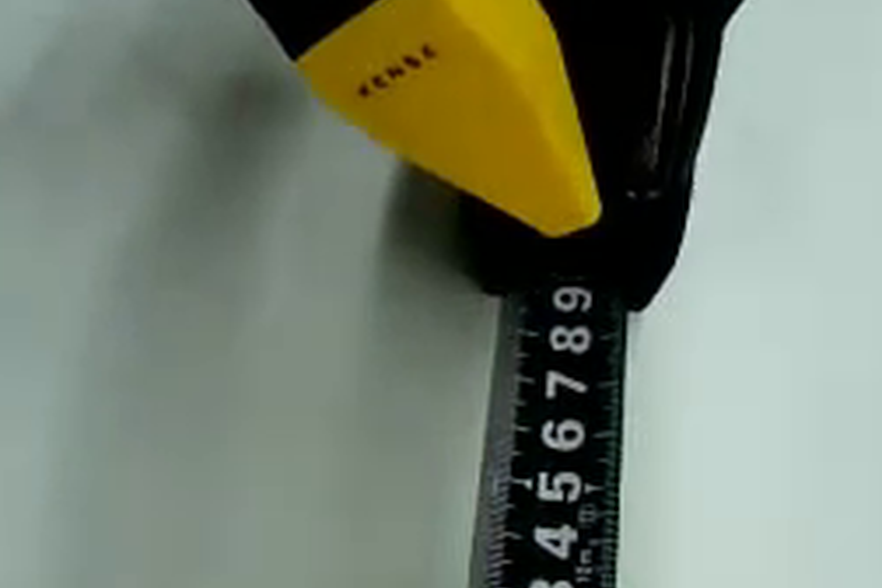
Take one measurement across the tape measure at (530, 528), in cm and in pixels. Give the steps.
Actual span ≈ 2.4 cm
Opposite edges: (478, 526), (618, 532)
Span in the image = √((618 - 478)² + (532 - 526)²) = 140 px
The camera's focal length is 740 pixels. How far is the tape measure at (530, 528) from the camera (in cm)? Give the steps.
Distance = focal length × actual span / span in the image = 740 × 2.4 / 140 = 12.7 cm
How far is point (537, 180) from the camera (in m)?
0.103
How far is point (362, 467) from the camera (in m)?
0.143
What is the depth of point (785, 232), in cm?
16.9
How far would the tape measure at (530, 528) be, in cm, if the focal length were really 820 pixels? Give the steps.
Distance = focal length × actual span / span in the image = 820 × 2.4 / 140 = 14.1 cm
